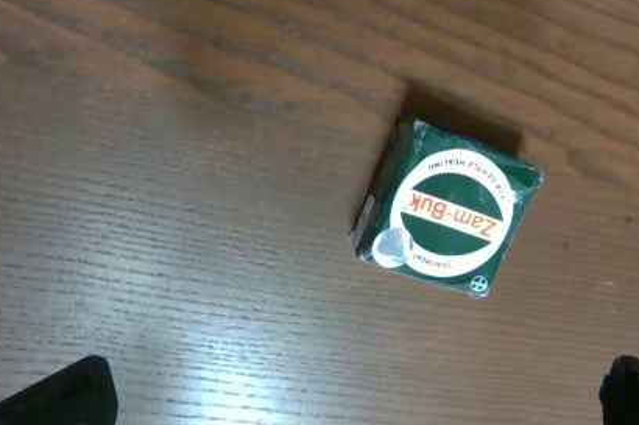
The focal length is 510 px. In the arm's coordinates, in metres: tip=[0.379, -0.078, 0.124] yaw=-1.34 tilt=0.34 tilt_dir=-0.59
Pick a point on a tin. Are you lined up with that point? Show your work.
Tin: pixel (446, 210)
Going straight down, the gripper lands at: (275, 219)
Offset right in the image ≈ 0.067 m
Offset up in the image ≈ 0.007 m
Image right, in the arm's axes = (cos(yaw), sin(yaw)) = (cos(-1.34), sin(-1.34)) = (0.229, -0.973)
Image up, in the arm's axes = (-sin(yaw), cos(yaw)) = (0.973, 0.229)
Move = offset right · image right + offset up · image up = 0.067 · (0.229, -0.973) + 0.007 · (0.973, 0.229) = (0.022, -0.064) m
Goal = tip + move = (0.379, -0.078) + (0.022, -0.064) = (0.401, -0.142) m
Distance to move = √(0.022² + (-0.064)²) = 0.068 m
Lined up (within 0.02 m)? 0.068 ≥ 0.02, so no
